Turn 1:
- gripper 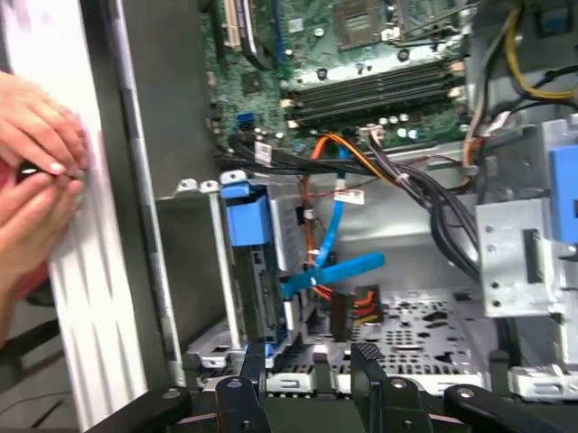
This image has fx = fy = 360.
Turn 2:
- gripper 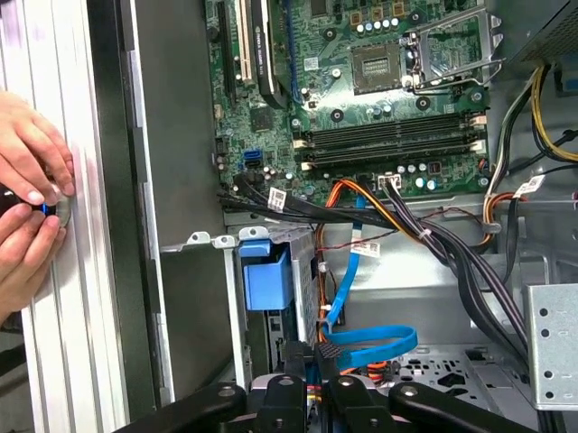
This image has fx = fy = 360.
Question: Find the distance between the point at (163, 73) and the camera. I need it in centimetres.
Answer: 25.9 cm

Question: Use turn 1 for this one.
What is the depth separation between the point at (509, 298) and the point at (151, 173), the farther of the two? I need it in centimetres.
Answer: 7.1 cm

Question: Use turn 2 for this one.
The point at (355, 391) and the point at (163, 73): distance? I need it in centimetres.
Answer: 24.5 cm

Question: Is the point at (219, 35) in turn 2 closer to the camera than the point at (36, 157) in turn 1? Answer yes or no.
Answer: Yes

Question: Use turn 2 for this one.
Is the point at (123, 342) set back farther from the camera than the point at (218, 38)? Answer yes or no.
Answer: No

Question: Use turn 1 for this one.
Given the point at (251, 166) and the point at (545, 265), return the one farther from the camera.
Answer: The point at (251, 166)

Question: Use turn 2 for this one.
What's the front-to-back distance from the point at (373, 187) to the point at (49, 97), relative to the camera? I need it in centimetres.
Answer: 11.0 cm

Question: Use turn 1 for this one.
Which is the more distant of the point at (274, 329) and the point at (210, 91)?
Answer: The point at (210, 91)

